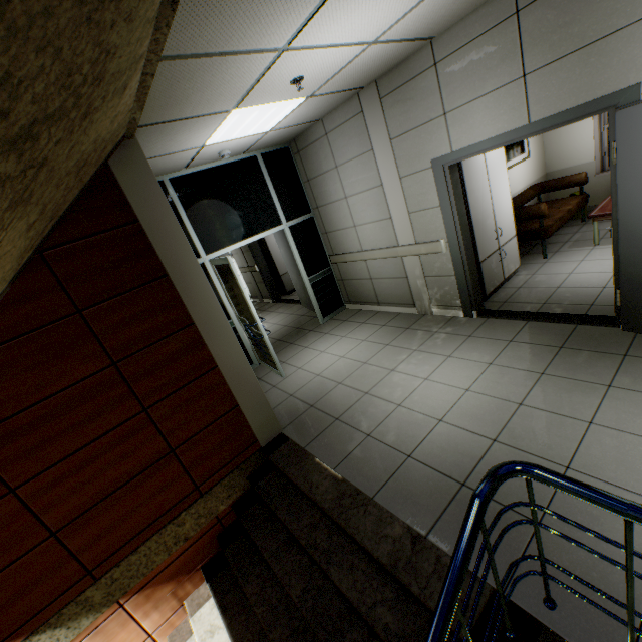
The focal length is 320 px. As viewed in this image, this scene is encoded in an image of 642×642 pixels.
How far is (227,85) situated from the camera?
257 cm

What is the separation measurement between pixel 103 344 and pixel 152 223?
1113mm

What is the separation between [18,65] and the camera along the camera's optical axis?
77 centimetres

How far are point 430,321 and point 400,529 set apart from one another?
10.6ft

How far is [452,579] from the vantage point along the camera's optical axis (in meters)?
1.22

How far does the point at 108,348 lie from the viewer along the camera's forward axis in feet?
8.88

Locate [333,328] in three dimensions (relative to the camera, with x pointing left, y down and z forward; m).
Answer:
(-0.24, 0.14, 6.05)

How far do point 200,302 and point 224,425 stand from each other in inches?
51.8

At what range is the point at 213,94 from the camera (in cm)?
263

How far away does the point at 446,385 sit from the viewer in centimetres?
347

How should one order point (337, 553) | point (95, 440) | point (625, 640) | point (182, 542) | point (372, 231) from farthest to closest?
point (372, 231)
point (182, 542)
point (95, 440)
point (337, 553)
point (625, 640)

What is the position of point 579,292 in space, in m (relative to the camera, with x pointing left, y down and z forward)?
(-3.39, -0.38, 4.22)

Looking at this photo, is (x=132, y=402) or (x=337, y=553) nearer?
(x=337, y=553)

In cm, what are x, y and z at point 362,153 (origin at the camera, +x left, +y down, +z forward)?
(-61, -243, 467)

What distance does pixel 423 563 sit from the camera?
6.66 feet

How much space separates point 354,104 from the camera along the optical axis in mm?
4387

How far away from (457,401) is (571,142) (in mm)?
6923

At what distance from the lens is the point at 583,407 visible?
104 inches

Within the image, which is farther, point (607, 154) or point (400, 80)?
point (607, 154)

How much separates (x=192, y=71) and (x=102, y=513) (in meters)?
3.55

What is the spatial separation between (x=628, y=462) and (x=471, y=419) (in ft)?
3.41

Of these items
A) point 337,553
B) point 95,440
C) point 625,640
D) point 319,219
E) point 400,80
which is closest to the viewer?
point 625,640

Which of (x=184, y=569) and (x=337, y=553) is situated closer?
(x=337, y=553)
